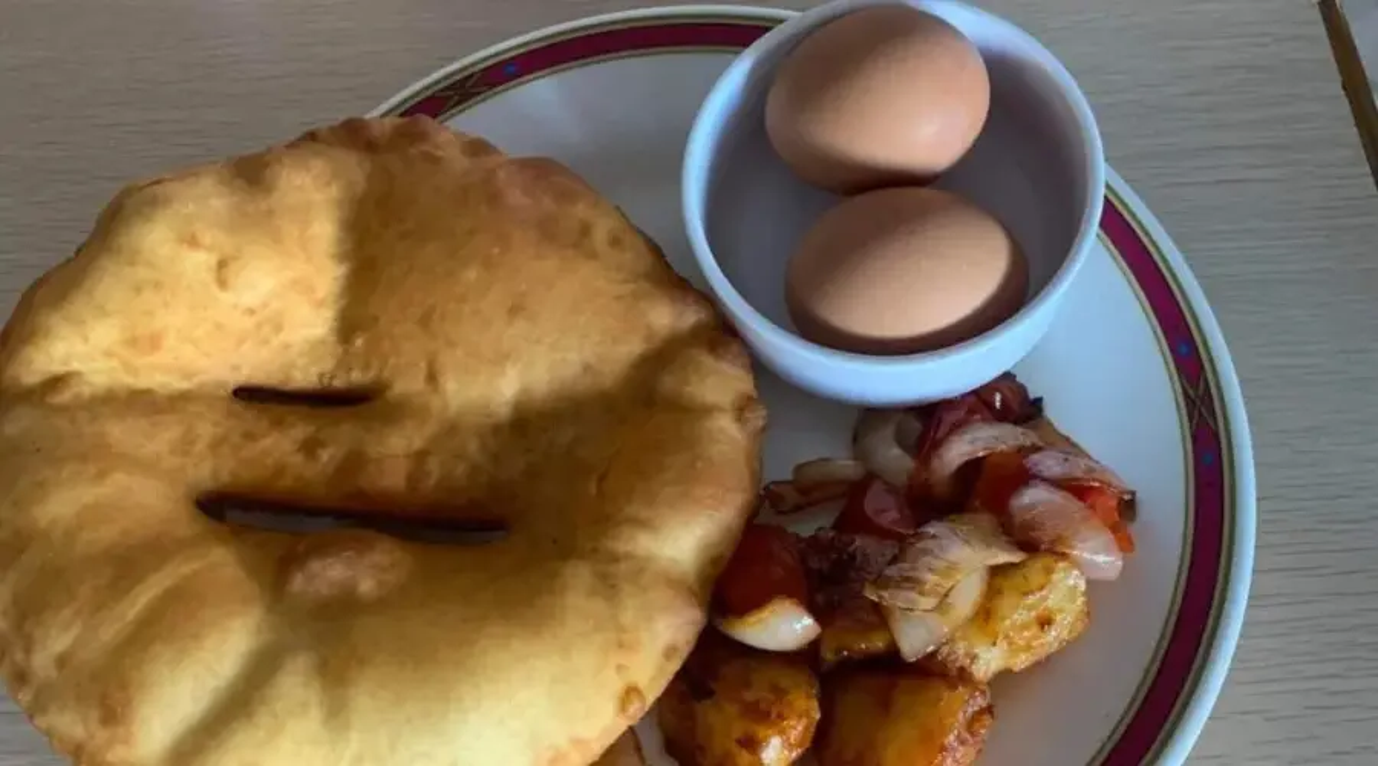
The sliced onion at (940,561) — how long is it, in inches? 1.4
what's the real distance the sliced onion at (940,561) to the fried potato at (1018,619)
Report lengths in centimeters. 2.6
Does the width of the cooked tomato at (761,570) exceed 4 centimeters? No
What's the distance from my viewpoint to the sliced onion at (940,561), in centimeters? 53.9
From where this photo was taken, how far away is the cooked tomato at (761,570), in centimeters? 54.9
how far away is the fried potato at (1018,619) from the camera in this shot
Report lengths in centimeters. 54.6
